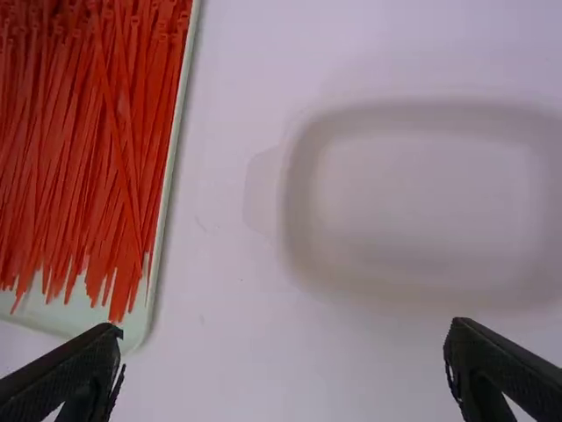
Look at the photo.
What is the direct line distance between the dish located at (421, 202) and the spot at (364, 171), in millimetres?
47 millimeters
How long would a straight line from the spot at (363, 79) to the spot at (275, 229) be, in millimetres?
140 millimeters
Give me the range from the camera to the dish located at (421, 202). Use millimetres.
251 millimeters
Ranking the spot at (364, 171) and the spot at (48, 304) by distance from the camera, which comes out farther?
The spot at (48, 304)
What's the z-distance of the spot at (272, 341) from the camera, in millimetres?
276 millimeters
